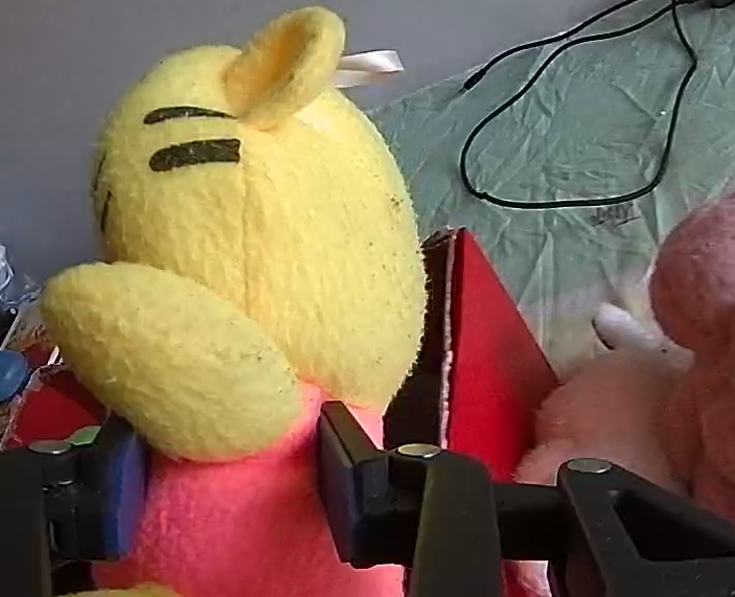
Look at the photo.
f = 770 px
- the spot at (120,180) camera depth: 125 mm
- closer to viewer the spot at (430,194) vs the spot at (156,154): the spot at (156,154)
- nearer to lens (the spot at (144,503) / the spot at (561,179)): the spot at (144,503)
